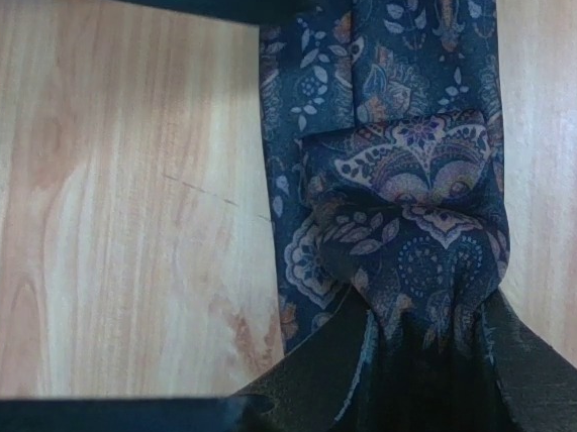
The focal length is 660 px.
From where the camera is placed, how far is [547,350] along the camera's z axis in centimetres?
9.3

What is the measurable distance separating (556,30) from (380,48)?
1.67 inches

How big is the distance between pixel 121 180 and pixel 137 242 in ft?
0.054

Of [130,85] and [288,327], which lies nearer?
[288,327]

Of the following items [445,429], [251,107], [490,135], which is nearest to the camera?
[445,429]

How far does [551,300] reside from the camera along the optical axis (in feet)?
0.468

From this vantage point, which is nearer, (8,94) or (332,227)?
(332,227)

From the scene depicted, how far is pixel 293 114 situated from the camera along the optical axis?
0.517 feet

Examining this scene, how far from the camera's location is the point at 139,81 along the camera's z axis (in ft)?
0.586

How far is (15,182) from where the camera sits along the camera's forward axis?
18.8cm

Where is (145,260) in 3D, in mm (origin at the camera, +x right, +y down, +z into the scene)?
(-34, 11, 175)

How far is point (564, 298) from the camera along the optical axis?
0.142 metres

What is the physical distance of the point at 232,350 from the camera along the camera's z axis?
166mm

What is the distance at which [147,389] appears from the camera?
0.173 meters

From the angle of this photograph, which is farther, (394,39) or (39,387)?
(39,387)

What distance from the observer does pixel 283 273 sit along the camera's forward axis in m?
0.157

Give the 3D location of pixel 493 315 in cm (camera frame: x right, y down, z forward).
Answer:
(3.5, 1.7, 11.0)

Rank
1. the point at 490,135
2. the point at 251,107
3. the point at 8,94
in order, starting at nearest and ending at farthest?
the point at 490,135
the point at 251,107
the point at 8,94

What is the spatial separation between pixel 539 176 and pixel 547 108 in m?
0.016

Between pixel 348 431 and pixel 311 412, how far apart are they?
0.45 inches

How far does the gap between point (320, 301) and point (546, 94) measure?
7.1cm

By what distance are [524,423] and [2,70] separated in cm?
17.1

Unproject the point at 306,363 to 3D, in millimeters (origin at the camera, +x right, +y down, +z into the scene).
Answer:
(3, 20, 93)
